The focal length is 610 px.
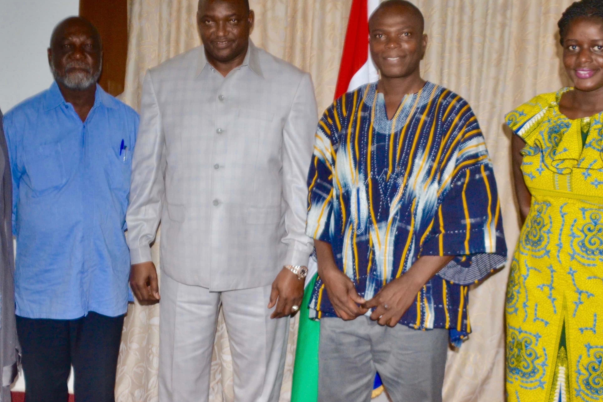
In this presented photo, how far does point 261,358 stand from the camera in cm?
225

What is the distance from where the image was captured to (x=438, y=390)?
1849mm

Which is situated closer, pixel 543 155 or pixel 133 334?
pixel 543 155

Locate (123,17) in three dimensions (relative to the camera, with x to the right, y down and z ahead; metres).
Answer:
(-0.85, -0.88, 2.85)

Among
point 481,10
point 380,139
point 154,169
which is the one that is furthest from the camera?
point 481,10

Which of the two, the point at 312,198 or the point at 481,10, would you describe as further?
the point at 481,10

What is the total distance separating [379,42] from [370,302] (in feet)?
2.60

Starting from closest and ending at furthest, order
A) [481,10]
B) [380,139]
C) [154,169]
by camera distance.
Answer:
[380,139]
[154,169]
[481,10]

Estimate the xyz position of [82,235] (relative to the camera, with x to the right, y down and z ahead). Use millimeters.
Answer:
(-801, 126, 2197)

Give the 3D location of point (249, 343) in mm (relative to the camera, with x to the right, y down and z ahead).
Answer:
(-195, 529, 2252)

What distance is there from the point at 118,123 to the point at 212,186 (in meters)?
0.49

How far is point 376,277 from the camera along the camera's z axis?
186cm

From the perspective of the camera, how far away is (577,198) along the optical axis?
191 cm

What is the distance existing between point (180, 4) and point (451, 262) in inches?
73.8

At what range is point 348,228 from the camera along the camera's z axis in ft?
6.26

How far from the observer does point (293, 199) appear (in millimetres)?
2200

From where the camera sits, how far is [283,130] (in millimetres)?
2215

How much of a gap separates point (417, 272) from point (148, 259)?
101 centimetres

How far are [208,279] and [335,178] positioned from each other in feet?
1.97

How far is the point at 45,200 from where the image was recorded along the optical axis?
2177mm

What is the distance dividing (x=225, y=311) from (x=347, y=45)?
1.20 meters

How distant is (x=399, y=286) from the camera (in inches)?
70.1
